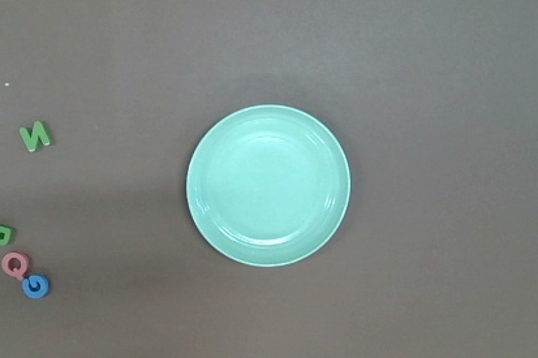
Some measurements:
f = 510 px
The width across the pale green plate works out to 19.7 cm.
